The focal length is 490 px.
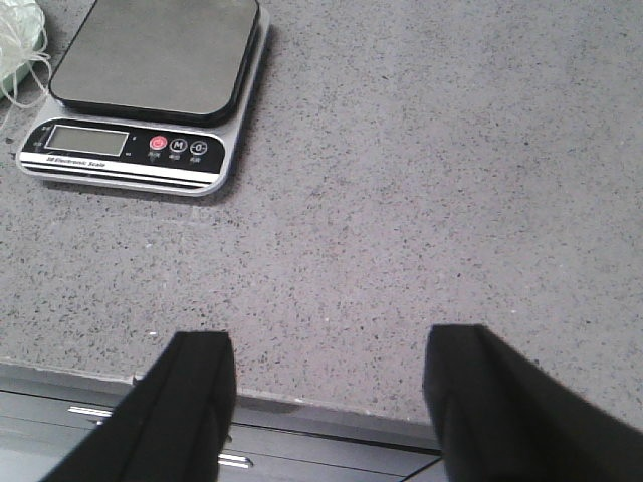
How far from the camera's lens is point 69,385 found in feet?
0.99

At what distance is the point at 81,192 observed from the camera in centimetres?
35.6

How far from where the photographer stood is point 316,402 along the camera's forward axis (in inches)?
11.09

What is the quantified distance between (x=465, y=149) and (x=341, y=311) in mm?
167

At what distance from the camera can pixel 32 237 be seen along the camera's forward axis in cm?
33.6

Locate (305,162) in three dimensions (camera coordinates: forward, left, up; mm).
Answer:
(373, 9, 51)

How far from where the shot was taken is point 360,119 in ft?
1.30

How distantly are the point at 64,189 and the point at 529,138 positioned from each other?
1.151ft

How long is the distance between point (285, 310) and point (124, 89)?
0.20 m

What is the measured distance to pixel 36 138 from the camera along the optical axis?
35.3 centimetres

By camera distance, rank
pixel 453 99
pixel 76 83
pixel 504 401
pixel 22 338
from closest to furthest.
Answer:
pixel 504 401 → pixel 22 338 → pixel 76 83 → pixel 453 99

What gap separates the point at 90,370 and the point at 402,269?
0.653ft

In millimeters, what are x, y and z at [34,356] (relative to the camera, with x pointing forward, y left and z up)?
(293, 167, -75)

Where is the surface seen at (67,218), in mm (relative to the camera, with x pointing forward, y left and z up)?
(344, 173, 8)

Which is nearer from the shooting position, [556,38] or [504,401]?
[504,401]

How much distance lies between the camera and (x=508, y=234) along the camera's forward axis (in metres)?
0.34

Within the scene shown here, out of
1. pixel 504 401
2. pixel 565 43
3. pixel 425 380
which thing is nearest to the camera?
pixel 504 401

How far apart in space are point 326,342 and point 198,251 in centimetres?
10.5

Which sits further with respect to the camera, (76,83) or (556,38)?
(556,38)

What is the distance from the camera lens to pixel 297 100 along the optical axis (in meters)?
0.41

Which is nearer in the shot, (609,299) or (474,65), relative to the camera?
(609,299)

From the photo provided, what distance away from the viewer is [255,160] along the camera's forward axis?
373 mm

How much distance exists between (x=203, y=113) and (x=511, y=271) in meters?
0.24
